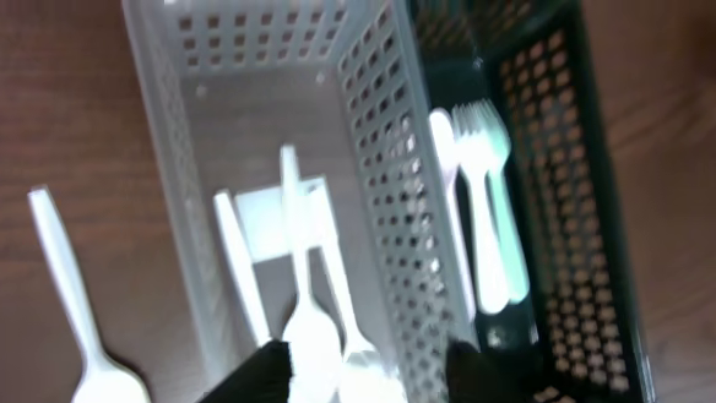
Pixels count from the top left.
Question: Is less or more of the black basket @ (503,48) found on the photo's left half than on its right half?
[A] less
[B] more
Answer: A

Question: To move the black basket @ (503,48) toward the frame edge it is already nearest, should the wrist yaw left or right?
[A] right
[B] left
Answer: B

